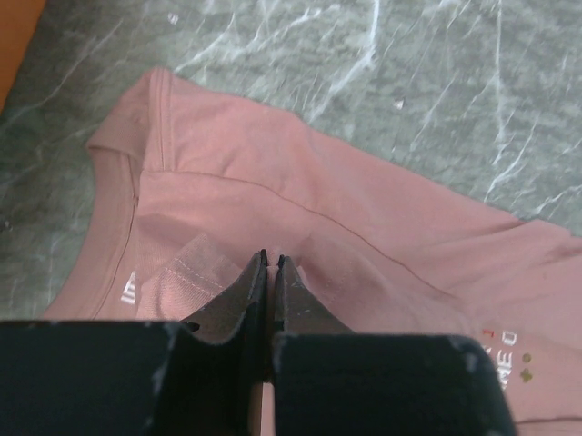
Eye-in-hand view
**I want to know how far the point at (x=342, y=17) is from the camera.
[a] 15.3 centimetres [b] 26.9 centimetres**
b

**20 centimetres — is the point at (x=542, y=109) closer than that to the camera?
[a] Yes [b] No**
b

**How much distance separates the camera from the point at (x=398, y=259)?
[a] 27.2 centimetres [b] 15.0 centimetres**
a

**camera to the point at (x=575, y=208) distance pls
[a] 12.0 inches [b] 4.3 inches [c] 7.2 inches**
a

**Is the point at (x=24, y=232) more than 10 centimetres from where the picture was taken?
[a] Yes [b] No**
a

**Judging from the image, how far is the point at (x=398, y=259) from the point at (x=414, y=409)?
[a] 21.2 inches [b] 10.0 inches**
b

